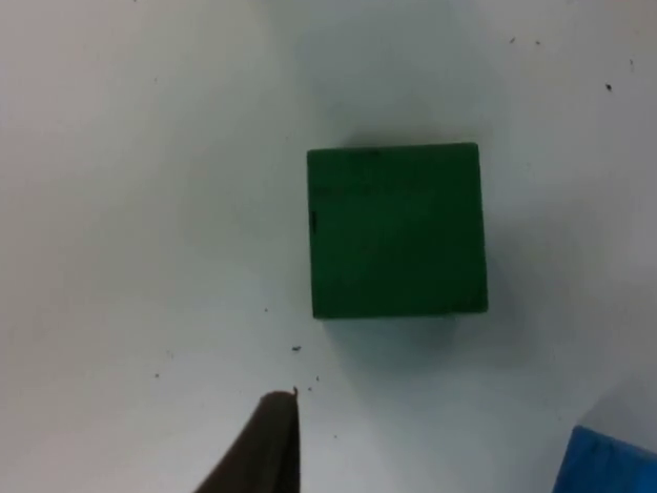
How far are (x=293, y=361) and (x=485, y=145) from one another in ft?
0.34

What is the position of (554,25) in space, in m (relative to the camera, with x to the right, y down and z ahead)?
(0.082, -0.080, 0.237)

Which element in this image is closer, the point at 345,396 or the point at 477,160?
the point at 477,160

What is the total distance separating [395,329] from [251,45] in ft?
0.38

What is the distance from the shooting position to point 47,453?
22.1 centimetres

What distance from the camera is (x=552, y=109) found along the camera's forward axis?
0.23 m

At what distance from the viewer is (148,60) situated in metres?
0.24

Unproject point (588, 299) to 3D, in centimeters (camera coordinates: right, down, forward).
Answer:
(9.1, 1.8, 22.5)

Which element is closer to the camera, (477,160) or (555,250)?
(477,160)

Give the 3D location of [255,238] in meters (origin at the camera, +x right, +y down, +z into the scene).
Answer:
(-0.026, -0.003, 0.229)

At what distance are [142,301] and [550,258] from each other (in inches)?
5.69

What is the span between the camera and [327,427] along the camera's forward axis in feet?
0.72

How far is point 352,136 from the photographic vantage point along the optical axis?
9.17 inches

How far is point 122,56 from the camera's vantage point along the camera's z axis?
0.24m

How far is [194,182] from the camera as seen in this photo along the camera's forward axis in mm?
231

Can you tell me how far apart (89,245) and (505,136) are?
153 millimetres

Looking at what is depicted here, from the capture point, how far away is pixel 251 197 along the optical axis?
231 millimetres

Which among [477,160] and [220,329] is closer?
[477,160]

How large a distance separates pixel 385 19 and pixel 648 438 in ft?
0.57

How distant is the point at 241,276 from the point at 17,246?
0.263 ft

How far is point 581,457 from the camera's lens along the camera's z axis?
0.676 feet
